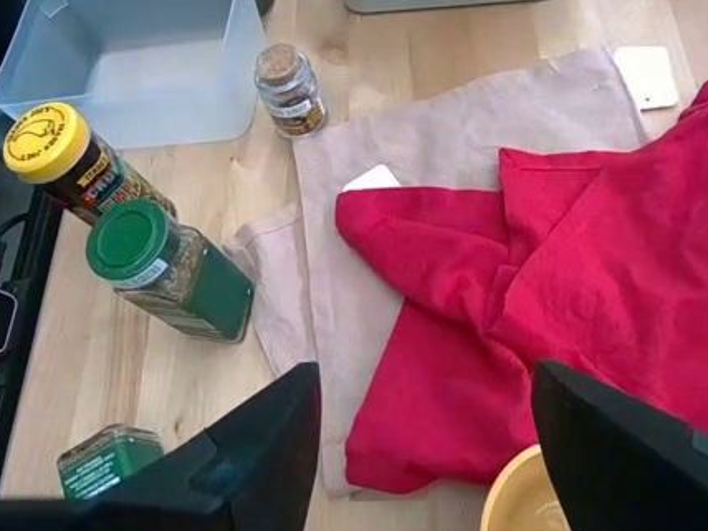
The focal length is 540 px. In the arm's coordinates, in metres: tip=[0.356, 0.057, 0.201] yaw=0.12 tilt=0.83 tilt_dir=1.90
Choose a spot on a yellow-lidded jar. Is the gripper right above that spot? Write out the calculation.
Yellow-lidded jar: at (62, 157)
Going straight down, the gripper lands at: (473, 481)
Gap right in the picture ~ -0.208 m
Gap up in the picture ~ 0.168 m
Picture right, in the arm's axes = (cos(yaw), sin(yaw)) = (cos(0.12), sin(0.12)) = (0.993, 0.120)
Picture up, in the arm's axes = (-sin(yaw), cos(yaw)) = (-0.120, 0.993)
Move = gap right * picture right + gap up * picture up = -0.208 * (0.993, 0.120) + 0.168 * (-0.120, 0.993) = (-0.227, 0.142) m
Goal = tip + move = (0.356, 0.057) + (-0.227, 0.142) = (0.129, 0.199) m
Length of the move = sqrt((-0.227)**2 + 0.142**2) = 0.268 m
Lined up (within 0.02 m)? 0.268 >= 0.02, so no
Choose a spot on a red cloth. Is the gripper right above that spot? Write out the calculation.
Red cloth: at (657, 263)
Going straight down, the gripper lands at: (473, 481)
Gap right in the picture ~ 0.108 m
Gap up in the picture ~ 0.114 m
Picture right, in the arm's axes = (cos(yaw), sin(yaw)) = (cos(0.12), sin(0.12)) = (0.993, 0.120)
Picture up, in the arm's axes = (-sin(yaw), cos(yaw)) = (-0.120, 0.993)
Move = gap right * picture right + gap up * picture up = 0.108 * (0.993, 0.120) + 0.114 * (-0.120, 0.993) = (0.094, 0.126) m
Goal = tip + move = (0.356, 0.057) + (0.094, 0.126) = (0.450, 0.183) m
Length of the move = sqrt(0.094**2 + 0.126**2) = 0.157 m
Lined up (within 0.02 m)? 0.157 >= 0.02, so no
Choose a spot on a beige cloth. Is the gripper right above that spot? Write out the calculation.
Beige cloth: at (553, 106)
Going straight down, the gripper lands at: (473, 481)
Gap right in the picture ~ 0.072 m
Gap up in the picture ~ 0.243 m
Picture right, in the arm's axes = (cos(yaw), sin(yaw)) = (cos(0.12), sin(0.12)) = (0.993, 0.120)
Picture up, in the arm's axes = (-sin(yaw), cos(yaw)) = (-0.120, 0.993)
Move = gap right * picture right + gap up * picture up = 0.072 * (0.993, 0.120) + 0.243 * (-0.120, 0.993) = (0.042, 0.250) m
Goal = tip + move = (0.356, 0.057) + (0.042, 0.250) = (0.398, 0.307) m
Length of the move = sqrt(0.042**2 + 0.250**2) = 0.254 m
Lined up (within 0.02 m)? 0.254 >= 0.02, so no
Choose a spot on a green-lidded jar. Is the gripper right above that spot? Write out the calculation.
Green-lidded jar: at (167, 270)
Going straight down, the gripper lands at: (473, 481)
Gap right in the picture ~ -0.139 m
Gap up in the picture ~ 0.096 m
Picture right, in the arm's axes = (cos(yaw), sin(yaw)) = (cos(0.12), sin(0.12)) = (0.993, 0.120)
Picture up, in the arm's axes = (-sin(yaw), cos(yaw)) = (-0.120, 0.993)
Move = gap right * picture right + gap up * picture up = -0.139 * (0.993, 0.120) + 0.096 * (-0.120, 0.993) = (-0.150, 0.079) m
Goal = tip + move = (0.356, 0.057) + (-0.150, 0.079) = (0.206, 0.136) m
Length of the move = sqrt((-0.150)**2 + 0.079**2) = 0.170 m
Lined up (within 0.02 m)? 0.170 >= 0.02, so no
